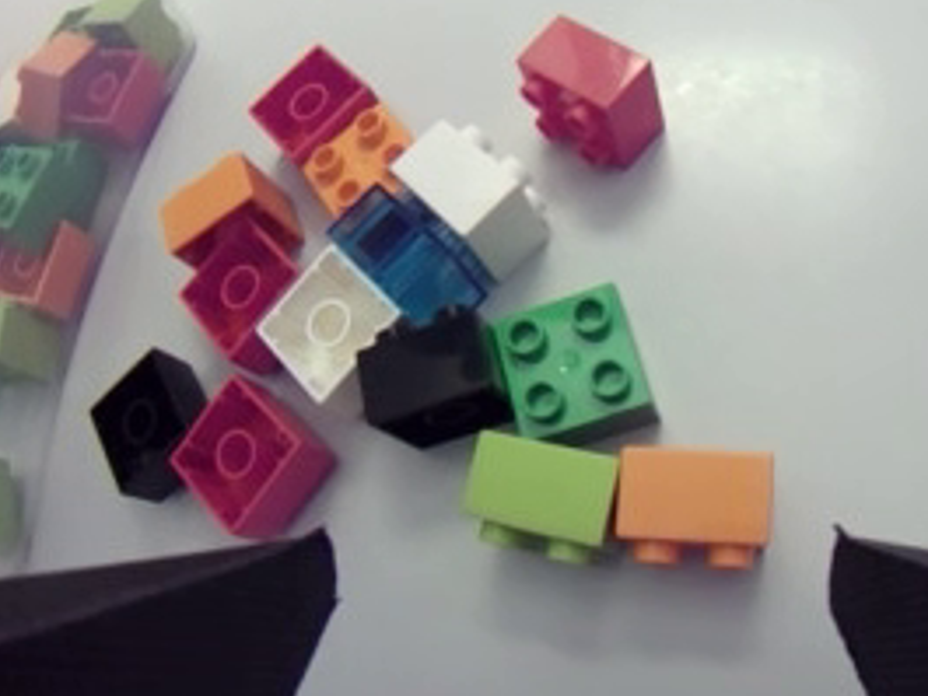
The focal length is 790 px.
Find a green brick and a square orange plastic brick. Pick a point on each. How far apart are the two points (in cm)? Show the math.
Green brick: at (537, 484), depth: about 16.5 cm
Square orange plastic brick: at (695, 491), depth: about 15.8 cm
Offset in the image plane: about 3.2 cm
Depth offset = 16.5 - 15.8 = 0.7 cm
Distance = sqrt(offset in the image plane^2 + depth offset^2) = sqrt(3.2^2 + 0.7^2) = 3.3 cm
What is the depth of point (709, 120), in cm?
21.8
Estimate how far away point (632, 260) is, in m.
0.210
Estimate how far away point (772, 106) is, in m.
0.216
